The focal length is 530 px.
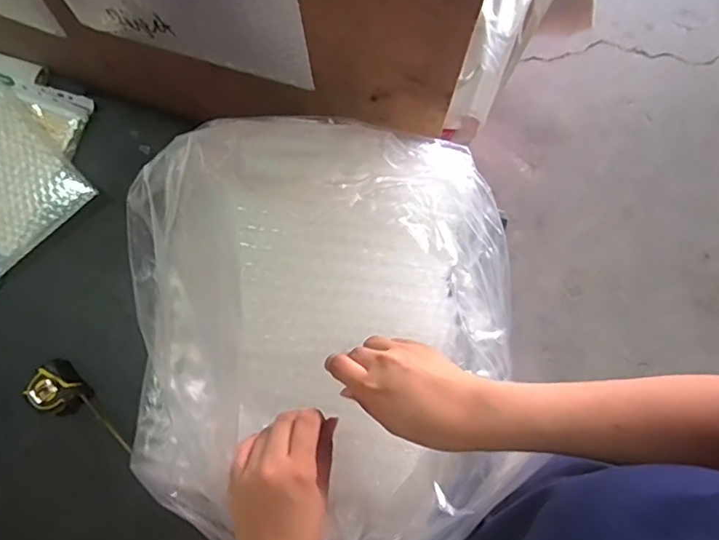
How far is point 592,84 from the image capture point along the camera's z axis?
145.4cm

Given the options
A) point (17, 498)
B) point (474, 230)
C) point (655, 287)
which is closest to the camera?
point (474, 230)

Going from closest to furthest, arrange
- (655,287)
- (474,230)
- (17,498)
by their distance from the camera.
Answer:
(474,230), (17,498), (655,287)

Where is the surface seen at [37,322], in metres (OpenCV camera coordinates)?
(-0.425, 0.067, 0.715)

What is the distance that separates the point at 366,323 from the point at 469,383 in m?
0.116

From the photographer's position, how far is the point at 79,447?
69.7cm

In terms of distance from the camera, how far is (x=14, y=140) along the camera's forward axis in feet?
2.368

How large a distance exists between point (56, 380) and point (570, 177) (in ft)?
4.207

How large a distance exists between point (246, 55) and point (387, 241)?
0.713 ft

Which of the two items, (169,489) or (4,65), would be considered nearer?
(169,489)

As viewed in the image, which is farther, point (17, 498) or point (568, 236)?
point (568, 236)

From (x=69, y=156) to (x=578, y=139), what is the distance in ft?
4.076

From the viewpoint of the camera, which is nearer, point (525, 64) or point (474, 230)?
point (474, 230)

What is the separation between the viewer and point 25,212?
71.7 cm

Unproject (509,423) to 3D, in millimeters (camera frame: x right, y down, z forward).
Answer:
(106, 108, 378)

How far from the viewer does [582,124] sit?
1446 mm

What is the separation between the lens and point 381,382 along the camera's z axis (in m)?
0.398

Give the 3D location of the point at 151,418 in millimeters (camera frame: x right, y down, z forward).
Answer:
(-175, 124, 456)

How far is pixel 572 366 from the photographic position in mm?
1343

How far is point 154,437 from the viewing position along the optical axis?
46.1 centimetres

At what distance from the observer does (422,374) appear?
398mm

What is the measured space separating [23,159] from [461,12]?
63.0cm

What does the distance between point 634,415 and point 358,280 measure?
0.793 feet
